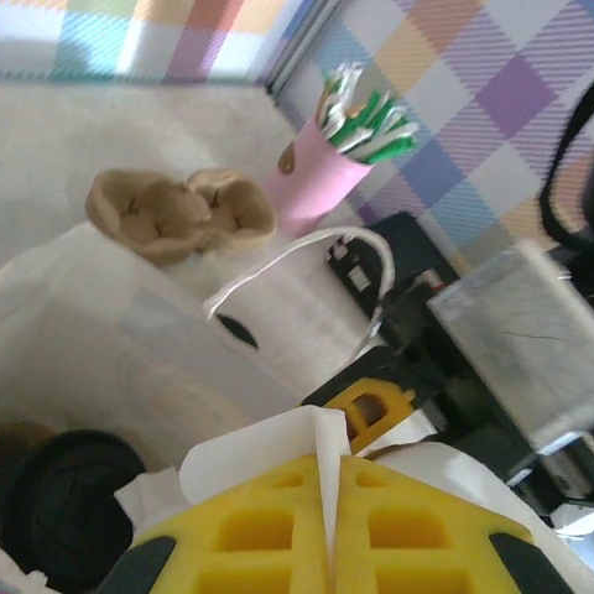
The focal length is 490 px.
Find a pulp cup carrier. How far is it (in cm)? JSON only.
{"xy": [177, 214], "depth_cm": 53.5}
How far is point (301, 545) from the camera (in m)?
0.06
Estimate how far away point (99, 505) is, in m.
0.28
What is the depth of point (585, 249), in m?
0.20
